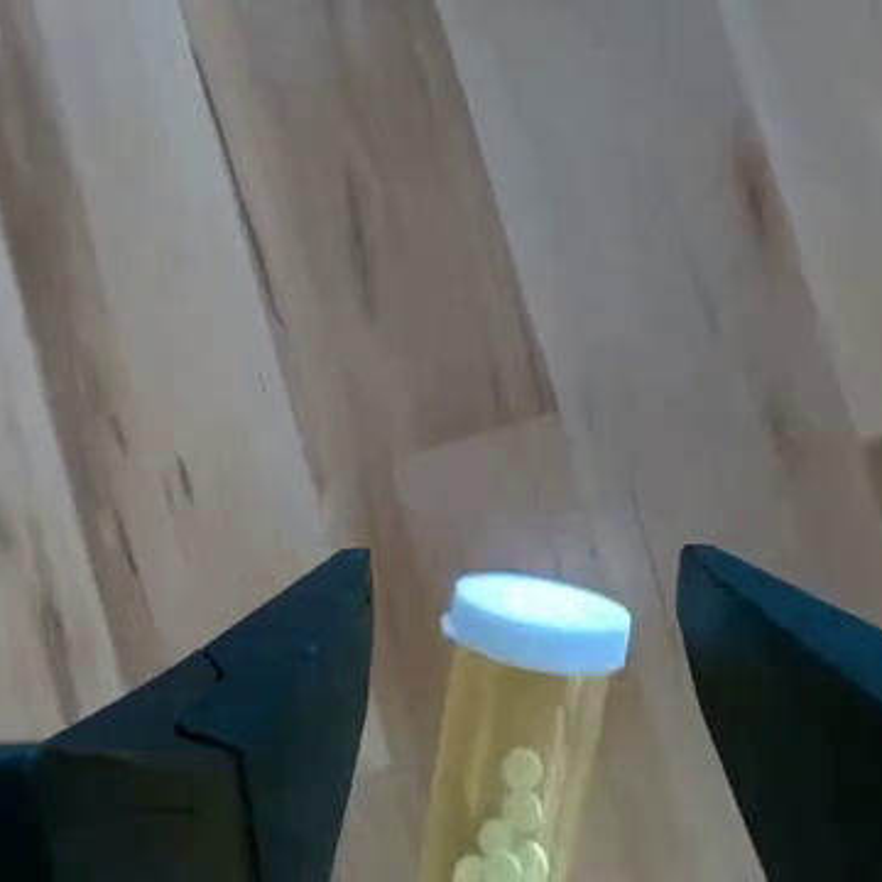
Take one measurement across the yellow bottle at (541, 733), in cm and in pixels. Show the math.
Actual size ≈ 2.6 cm
Edges: (442, 725), (598, 738)
Size in pixels = sqrt((598 - 442)^2 + (738 - 725)^2) = 157 px
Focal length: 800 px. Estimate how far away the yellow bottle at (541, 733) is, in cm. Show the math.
Depth = focal length * actual size / size in pixels = 800 * 2.6 / 157 = 13.2 cm
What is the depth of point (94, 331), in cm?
14.1
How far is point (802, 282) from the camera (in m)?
0.127
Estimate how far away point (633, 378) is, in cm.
13.0
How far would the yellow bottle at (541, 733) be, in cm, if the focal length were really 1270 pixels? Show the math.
Depth = focal length * actual size / size in pixels = 1270 * 2.6 / 157 = 21.0 cm
